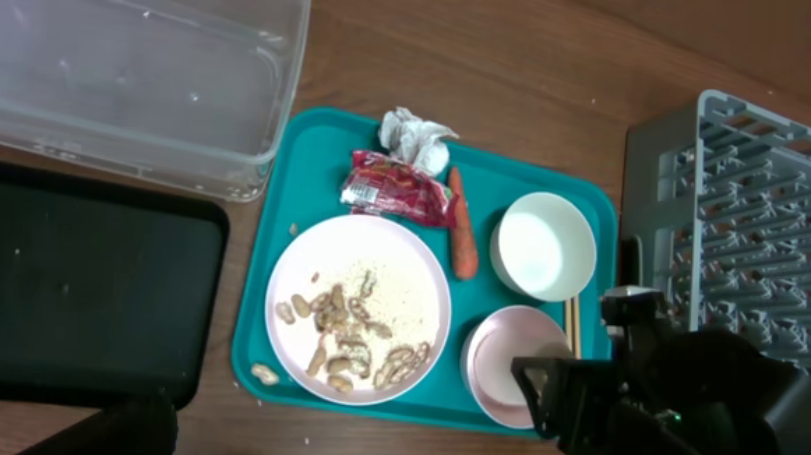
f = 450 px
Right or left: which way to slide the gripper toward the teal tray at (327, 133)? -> Left.
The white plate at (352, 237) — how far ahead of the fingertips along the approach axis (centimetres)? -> 35 cm.
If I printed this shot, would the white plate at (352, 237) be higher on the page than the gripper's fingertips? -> Yes.
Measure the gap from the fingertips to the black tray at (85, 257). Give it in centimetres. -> 42 cm.
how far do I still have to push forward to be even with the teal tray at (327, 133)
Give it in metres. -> 0.43 m.
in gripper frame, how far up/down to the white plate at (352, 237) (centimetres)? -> 12 cm down.
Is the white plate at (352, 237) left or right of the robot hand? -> Left.
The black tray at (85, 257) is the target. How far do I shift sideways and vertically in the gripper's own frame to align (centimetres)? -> 28 cm left and 11 cm down.
